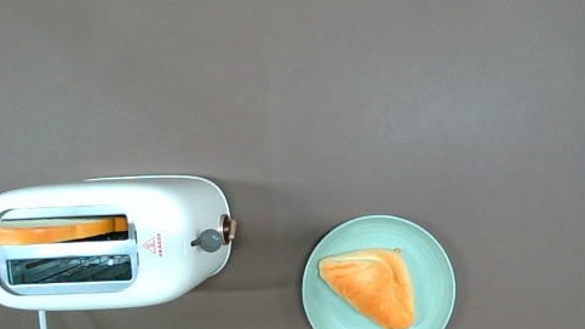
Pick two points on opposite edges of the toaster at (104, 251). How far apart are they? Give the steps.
Physical span ~ 13.3 cm
Edges: (100, 178), (108, 307)
Span in the image = sqrt((108 - 100)**2 + (307 - 178)**2) = 129 px
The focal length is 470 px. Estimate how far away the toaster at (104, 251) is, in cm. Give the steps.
Depth = focal length * physical span / span in the image = 470 * 13.3 / 129 = 48.5 cm
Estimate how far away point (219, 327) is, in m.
0.640
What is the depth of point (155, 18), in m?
0.608
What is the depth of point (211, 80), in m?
0.613
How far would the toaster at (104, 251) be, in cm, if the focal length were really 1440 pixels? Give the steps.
Depth = focal length * physical span / span in the image = 1440 * 13.3 / 129 = 148.5 cm
